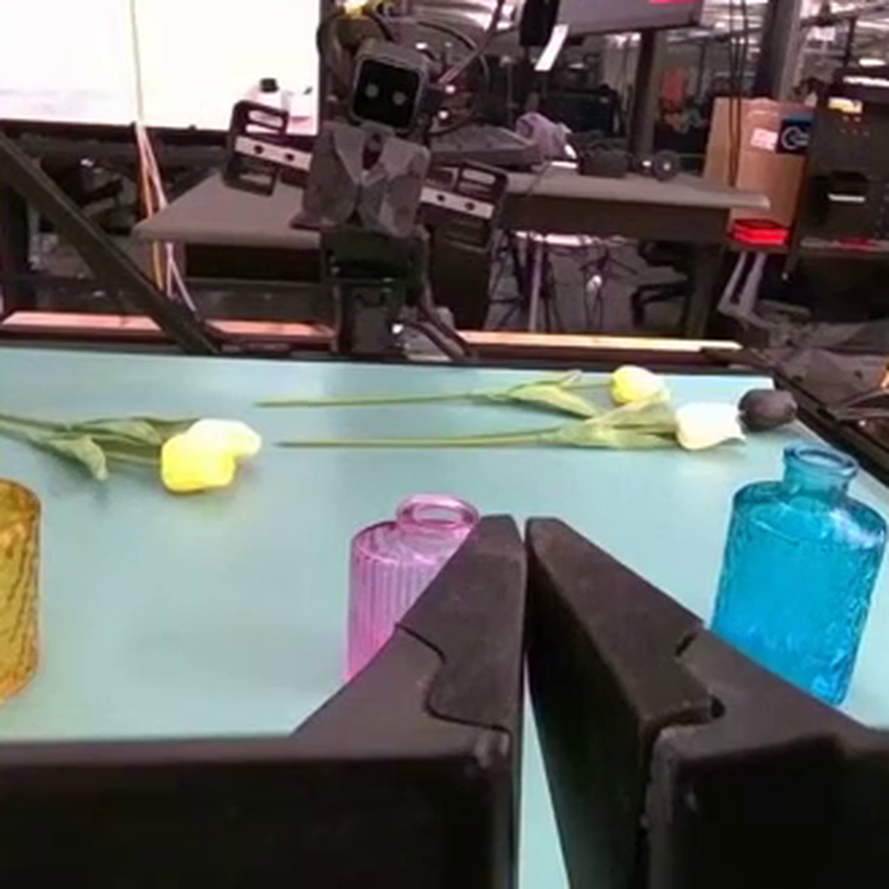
If the blue vase at (806, 539) and the pink vase at (403, 547) are sorted by x with reverse=True, which ends up last, the pink vase at (403, 547) or the blue vase at (806, 539)?
Answer: the pink vase
If this photo were mirrored by mistake, on which side of the pink vase at (403, 547) would the blue vase at (806, 539) appear, left or right?
Answer: left
